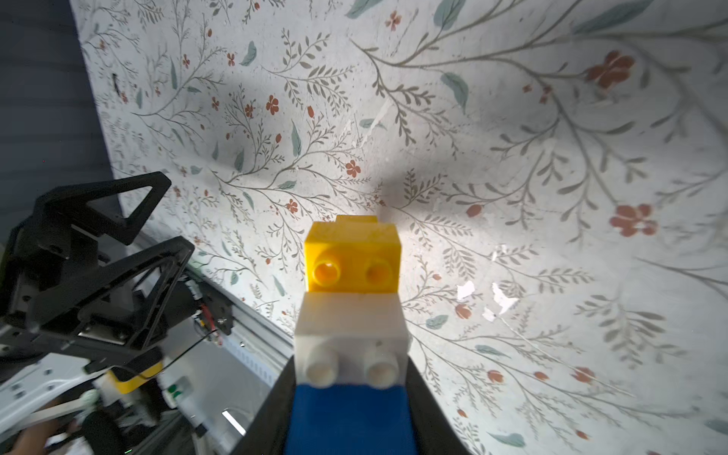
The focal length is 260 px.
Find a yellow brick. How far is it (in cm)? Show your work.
Position in the image: (352, 247)
Edges: (305, 253), (400, 255)
Apparent size = √((400 - 305)² + (255 - 253)²) = 95 px
True size ≈ 3.2 cm
Distance from the camera = focal length · true size / apparent size = 260 · 3.2 / 95 = 8.8 cm
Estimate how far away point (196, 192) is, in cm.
37.2
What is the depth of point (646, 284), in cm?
14.5
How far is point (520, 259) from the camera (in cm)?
17.6
